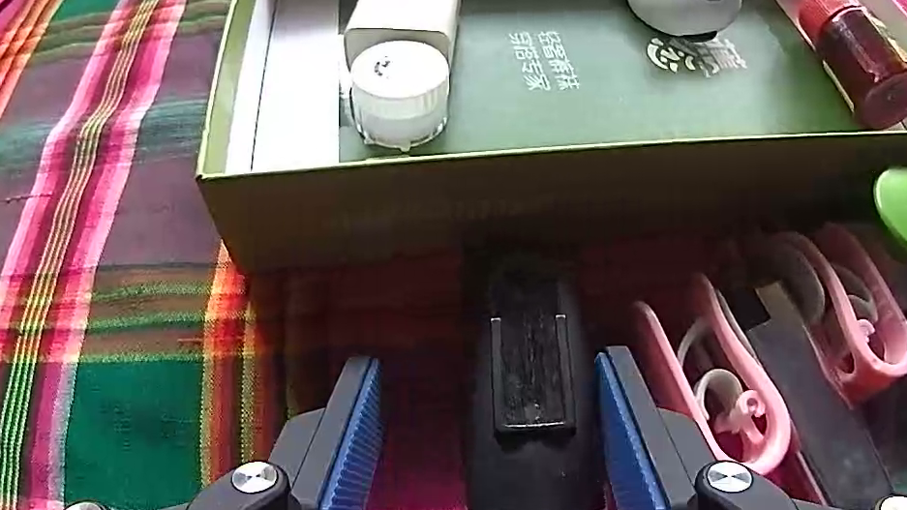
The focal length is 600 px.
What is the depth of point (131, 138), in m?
0.166
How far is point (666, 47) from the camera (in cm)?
20.4
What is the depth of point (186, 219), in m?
0.149
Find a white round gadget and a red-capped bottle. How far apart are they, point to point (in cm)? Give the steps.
White round gadget: pixel (397, 78), depth ≈ 15.6 cm
Red-capped bottle: pixel (875, 75), depth ≈ 17.1 cm
Gap in the image plane ≈ 15.9 cm
Depth gap = 17.1 - 15.6 = 1.5 cm
Straight-line distance = √(gap in the image plane² + depth gap²) = √(15.9² + 1.5²) = 16.0 cm
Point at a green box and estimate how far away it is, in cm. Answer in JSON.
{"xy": [671, 158], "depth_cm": 12.8}
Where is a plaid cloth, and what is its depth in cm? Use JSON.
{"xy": [4, 319], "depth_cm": 12.4}
